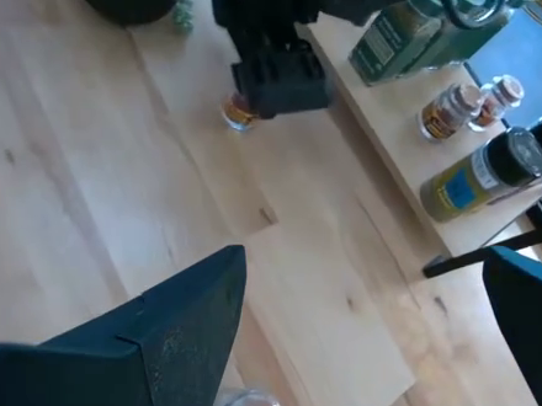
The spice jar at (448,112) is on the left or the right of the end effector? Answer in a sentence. With the gripper as reference, the spice jar at (448,112) sits to the right.
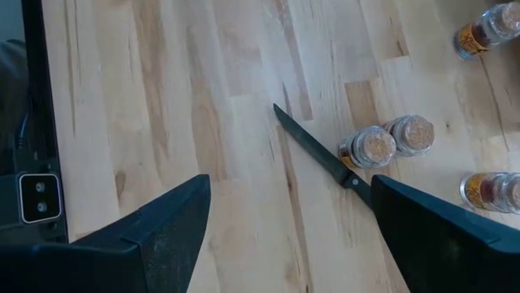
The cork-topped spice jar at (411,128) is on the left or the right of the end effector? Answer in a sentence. With the gripper as reference, the cork-topped spice jar at (411,128) sits to the right.
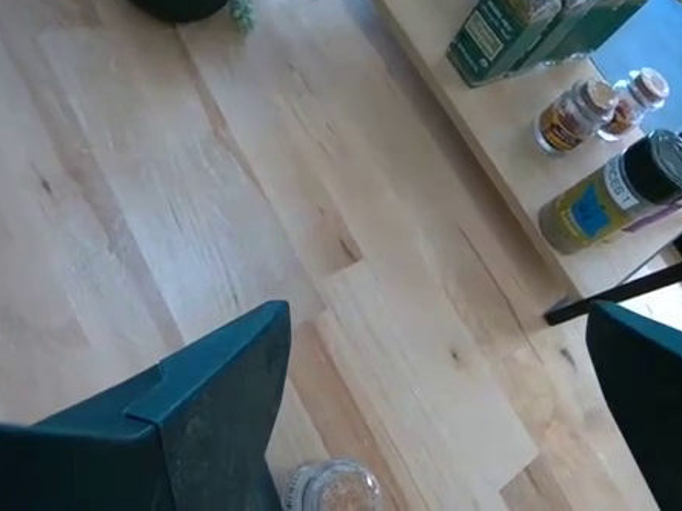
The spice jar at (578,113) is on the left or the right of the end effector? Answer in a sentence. With the gripper as reference, the spice jar at (578,113) sits to the right.
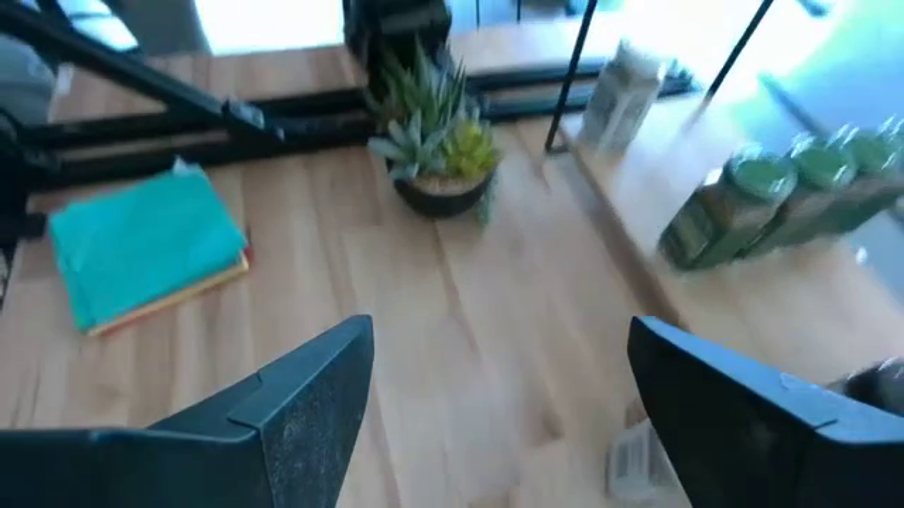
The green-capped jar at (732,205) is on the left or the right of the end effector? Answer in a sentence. With the gripper as reference, the green-capped jar at (732,205) sits to the right.
